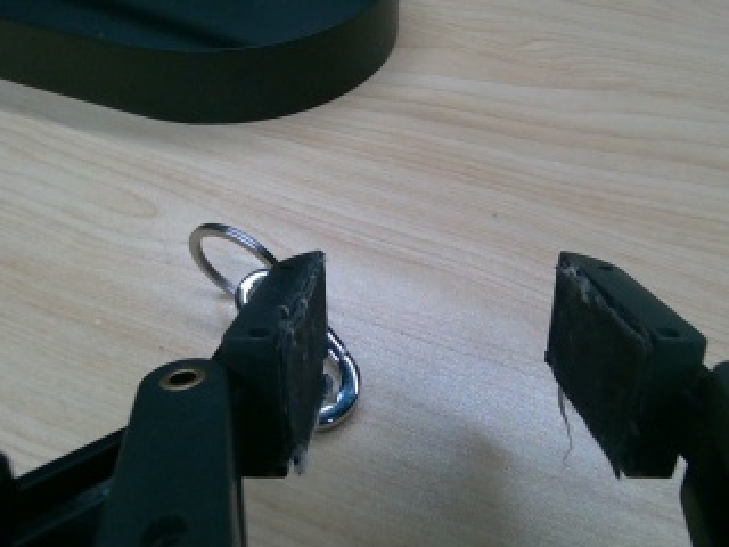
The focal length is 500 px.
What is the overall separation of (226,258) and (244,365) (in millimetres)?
90

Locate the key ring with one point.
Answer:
(228, 251)

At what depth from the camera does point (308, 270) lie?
93mm

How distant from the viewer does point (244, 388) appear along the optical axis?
72mm

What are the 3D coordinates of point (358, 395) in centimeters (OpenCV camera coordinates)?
(-0.1, 3.2, 12.9)

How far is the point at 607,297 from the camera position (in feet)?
0.254

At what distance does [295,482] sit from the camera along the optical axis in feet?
0.382

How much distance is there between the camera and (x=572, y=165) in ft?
0.591

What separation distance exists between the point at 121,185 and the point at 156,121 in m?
0.034

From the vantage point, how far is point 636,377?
0.224 ft

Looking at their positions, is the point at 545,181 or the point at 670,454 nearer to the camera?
the point at 670,454

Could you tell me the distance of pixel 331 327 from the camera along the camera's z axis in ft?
0.462

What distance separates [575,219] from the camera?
164 mm

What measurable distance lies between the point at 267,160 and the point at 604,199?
12.1cm

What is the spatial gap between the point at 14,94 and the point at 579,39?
0.803 feet

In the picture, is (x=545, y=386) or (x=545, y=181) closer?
(x=545, y=386)

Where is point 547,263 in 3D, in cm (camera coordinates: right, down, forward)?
(5.9, -0.3, 15.4)

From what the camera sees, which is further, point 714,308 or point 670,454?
point 714,308
